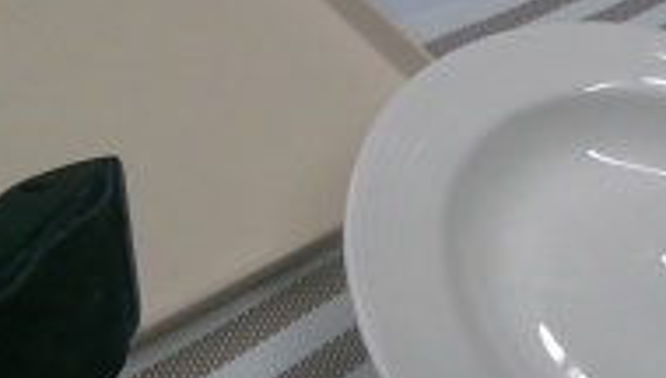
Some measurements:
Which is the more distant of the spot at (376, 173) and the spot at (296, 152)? The spot at (296, 152)
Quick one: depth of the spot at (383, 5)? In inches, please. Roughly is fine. About 13 inches
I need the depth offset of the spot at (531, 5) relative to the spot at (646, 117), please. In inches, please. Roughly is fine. About 3 inches
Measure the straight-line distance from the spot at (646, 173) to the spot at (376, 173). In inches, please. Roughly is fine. About 4 inches
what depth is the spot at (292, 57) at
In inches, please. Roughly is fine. About 12 inches
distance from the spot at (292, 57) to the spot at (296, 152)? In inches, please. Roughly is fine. About 2 inches
